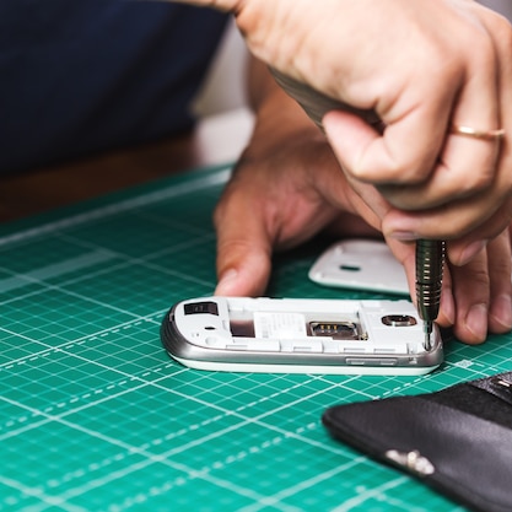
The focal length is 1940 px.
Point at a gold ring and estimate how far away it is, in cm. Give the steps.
Position in the image: (478, 133)
Edge pixels: (451, 129), (504, 135)
Apparent size = √((504 - 451)² + (135 - 129)²) = 53 px
Real size ≈ 2.0 cm
Depth = focal length · real size / apparent size = 1940 · 2.0 / 53 = 73.2 cm
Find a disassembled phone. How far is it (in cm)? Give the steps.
Position in the image: (301, 337)
Edge pixels: (161, 329), (441, 341)
Apparent size = √((441 - 161)² + (341 - 329)²) = 280 px
Real size ≈ 11.6 cm
Depth = focal length · real size / apparent size = 1940 · 11.6 / 280 = 80.4 cm
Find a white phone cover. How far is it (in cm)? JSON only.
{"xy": [391, 271], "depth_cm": 89.4}
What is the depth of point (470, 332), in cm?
82.7
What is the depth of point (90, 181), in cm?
104.8
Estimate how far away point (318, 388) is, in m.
0.780
